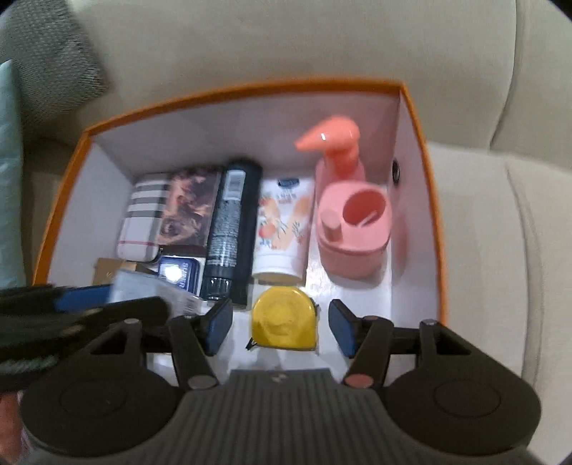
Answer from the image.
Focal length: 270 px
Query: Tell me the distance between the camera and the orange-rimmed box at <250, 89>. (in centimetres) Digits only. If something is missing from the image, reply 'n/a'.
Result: 17.7
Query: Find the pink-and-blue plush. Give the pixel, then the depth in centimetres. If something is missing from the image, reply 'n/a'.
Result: n/a
